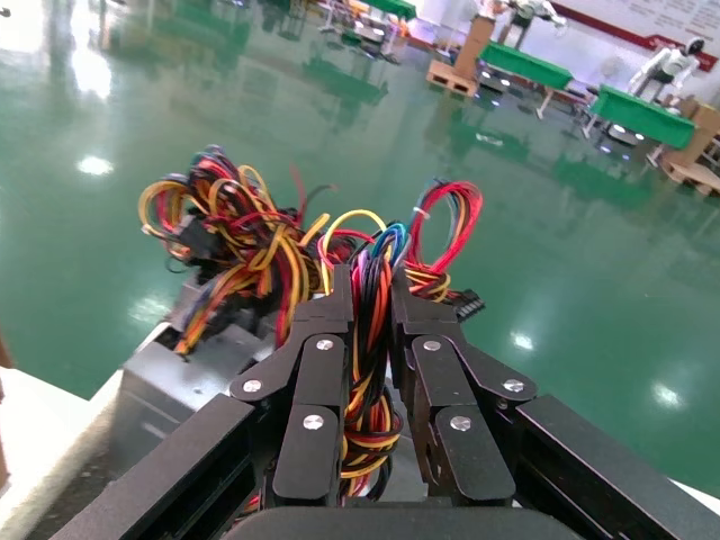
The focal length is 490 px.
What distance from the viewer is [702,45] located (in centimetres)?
527.0

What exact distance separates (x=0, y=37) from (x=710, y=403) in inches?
170.58

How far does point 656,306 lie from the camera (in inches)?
111.62

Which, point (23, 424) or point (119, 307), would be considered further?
point (119, 307)

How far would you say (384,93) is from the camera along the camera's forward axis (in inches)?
167.93

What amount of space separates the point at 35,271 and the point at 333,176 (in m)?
1.64

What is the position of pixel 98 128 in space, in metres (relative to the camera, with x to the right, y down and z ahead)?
(-1.331, -0.719, 2.431)

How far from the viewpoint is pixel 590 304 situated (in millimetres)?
2643

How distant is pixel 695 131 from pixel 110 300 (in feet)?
18.95

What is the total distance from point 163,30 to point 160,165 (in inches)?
84.53

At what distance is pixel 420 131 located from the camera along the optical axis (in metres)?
3.83

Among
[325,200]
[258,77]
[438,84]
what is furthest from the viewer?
[438,84]

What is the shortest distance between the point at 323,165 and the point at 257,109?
719 mm

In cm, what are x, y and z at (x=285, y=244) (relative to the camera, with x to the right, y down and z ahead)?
(-5.2, -1.8, 33.9)

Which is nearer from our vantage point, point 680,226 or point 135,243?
point 135,243

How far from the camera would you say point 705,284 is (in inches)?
129.46

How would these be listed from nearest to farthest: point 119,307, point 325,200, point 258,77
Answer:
point 119,307, point 325,200, point 258,77

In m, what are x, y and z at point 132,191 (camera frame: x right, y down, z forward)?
(-1.008, -0.346, 2.124)

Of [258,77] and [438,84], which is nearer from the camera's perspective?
[258,77]

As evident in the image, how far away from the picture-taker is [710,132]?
16.893ft

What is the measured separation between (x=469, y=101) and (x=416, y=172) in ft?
6.71

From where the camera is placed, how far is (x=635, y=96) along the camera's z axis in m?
5.06

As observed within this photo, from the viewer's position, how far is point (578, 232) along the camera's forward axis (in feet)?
10.87
